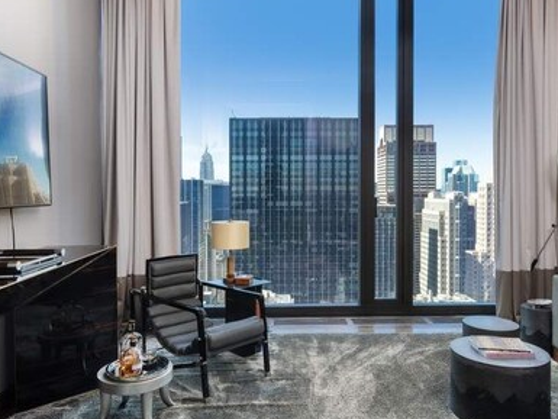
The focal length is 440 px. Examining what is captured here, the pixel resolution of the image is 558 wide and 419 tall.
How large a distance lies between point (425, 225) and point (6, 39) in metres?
3.66

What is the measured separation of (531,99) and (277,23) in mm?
2465

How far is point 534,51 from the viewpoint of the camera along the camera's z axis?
12.7 ft

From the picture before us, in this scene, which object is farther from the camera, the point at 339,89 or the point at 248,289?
the point at 339,89

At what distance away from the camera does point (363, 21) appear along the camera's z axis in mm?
4230

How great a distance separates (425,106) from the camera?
4.28 meters

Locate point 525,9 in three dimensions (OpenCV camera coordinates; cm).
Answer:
(222, -180, 387)

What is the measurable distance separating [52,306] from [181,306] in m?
0.71

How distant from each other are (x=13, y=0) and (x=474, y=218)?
4.07 metres

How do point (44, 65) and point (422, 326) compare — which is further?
point (422, 326)

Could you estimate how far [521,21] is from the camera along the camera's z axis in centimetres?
389

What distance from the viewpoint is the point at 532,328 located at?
10.8ft

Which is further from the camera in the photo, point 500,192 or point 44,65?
point 500,192

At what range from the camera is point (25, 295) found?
201cm

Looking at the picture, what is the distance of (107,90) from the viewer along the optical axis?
3916 mm

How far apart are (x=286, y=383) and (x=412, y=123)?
273cm

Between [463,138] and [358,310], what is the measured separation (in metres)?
1.98

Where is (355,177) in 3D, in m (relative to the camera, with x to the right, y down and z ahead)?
(0.76, -0.32, 4.34)

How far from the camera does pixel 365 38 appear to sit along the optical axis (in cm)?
423

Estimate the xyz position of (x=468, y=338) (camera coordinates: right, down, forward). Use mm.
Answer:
(1127, 762, 2595)

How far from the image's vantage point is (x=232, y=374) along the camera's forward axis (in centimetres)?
295
